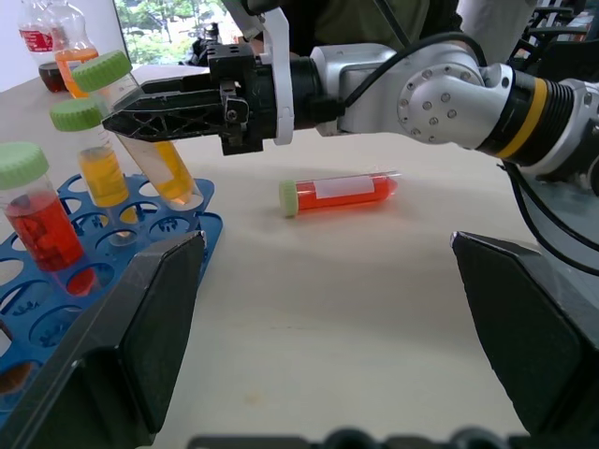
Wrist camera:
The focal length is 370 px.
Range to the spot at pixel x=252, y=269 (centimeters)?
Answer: Around 29.4 cm.
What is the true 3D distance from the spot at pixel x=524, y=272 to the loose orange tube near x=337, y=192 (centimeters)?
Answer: About 26.6 cm, straight-line.
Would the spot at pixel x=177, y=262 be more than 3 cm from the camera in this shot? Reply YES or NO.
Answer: YES.
